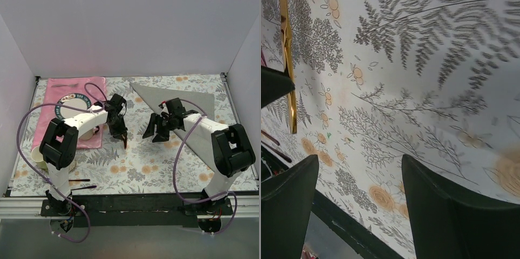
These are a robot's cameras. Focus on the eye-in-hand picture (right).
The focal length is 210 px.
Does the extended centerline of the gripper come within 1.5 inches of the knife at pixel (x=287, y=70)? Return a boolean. false
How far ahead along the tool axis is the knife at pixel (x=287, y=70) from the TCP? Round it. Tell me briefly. Estimated 4 inches.
